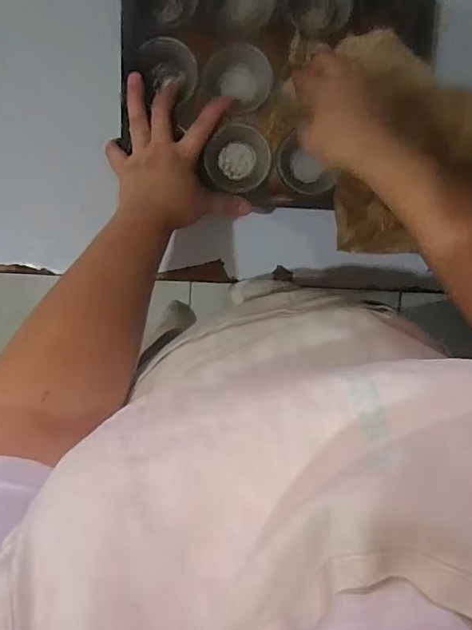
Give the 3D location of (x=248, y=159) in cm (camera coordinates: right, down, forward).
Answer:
(1.5, -18.1, 56.0)

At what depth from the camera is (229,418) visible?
0.22m

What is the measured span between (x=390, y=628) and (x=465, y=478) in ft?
0.17

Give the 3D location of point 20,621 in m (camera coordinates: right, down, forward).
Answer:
(-0.070, 0.099, 0.165)

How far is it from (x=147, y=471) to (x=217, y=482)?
2.8 centimetres

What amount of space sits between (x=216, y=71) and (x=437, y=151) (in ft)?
0.82

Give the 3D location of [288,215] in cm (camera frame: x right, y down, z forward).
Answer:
(7.0, -13.2, 64.3)

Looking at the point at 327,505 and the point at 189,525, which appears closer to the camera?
the point at 327,505

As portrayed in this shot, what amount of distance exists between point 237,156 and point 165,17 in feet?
0.55

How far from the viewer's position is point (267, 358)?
302mm

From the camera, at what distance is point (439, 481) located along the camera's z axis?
0.16 metres

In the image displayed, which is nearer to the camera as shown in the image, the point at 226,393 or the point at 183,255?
the point at 226,393

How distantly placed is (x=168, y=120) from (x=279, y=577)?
460mm

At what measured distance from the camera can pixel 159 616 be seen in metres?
0.16

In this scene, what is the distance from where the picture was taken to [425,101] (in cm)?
49.4

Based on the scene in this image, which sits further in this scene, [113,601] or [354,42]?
[354,42]

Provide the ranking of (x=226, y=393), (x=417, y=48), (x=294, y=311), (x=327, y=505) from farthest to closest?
(x=417, y=48) > (x=294, y=311) > (x=226, y=393) > (x=327, y=505)

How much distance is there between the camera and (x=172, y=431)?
216 millimetres

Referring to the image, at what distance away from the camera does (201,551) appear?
18.1 centimetres

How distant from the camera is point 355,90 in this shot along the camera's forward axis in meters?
0.48

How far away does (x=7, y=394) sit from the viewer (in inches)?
12.68

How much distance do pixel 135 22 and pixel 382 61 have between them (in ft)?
0.88

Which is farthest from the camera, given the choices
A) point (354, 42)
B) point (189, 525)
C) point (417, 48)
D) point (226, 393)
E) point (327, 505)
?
point (417, 48)
